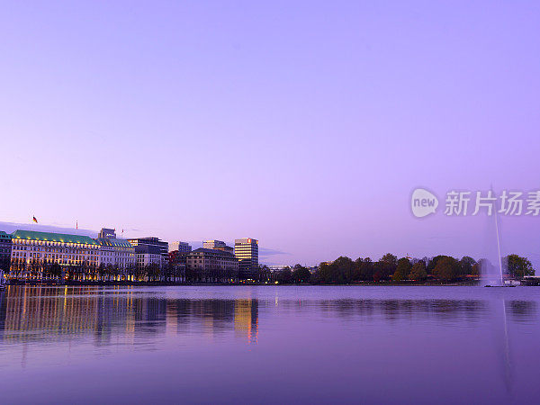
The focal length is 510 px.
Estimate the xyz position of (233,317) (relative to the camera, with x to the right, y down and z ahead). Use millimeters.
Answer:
(-2790, 8700, 38900)

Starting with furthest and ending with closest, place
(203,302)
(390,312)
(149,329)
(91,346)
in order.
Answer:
(203,302) > (390,312) > (149,329) > (91,346)

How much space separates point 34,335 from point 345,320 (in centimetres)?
2025

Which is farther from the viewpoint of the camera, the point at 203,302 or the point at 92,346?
the point at 203,302

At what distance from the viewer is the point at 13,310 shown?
142 ft

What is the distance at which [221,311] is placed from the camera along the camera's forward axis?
1780 inches

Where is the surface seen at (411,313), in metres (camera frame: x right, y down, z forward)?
(11.98, 9.37, 43.83)

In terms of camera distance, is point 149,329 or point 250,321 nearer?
point 149,329

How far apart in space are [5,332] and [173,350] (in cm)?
1103

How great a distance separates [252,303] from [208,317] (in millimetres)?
26037

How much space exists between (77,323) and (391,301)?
48.0m

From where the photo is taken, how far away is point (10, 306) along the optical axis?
50.5m

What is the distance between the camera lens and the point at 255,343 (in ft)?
76.4

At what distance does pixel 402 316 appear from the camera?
40423 mm

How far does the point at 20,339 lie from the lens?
74.9 feet

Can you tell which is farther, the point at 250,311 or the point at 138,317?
the point at 250,311

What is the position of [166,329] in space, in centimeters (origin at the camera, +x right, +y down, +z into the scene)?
(-576, 708, 2837)

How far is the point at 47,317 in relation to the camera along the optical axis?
36770 millimetres

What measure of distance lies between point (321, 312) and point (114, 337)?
24535 mm

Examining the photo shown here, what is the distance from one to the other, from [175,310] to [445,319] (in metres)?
23.4

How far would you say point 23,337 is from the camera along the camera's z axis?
23.9 m

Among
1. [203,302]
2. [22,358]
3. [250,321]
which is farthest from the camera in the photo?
[203,302]

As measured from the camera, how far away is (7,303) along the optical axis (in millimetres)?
56174
